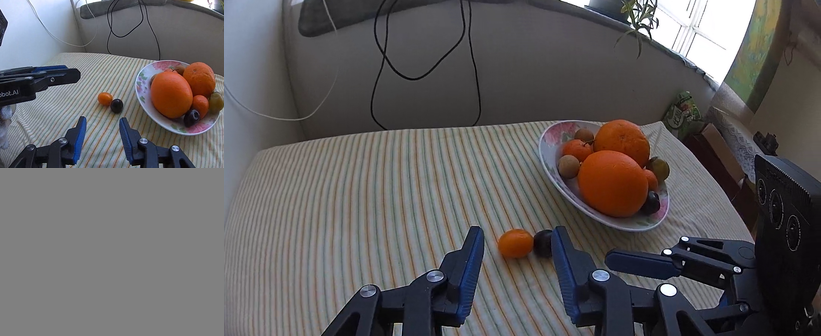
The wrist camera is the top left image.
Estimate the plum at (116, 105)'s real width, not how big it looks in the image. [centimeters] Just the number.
2.3
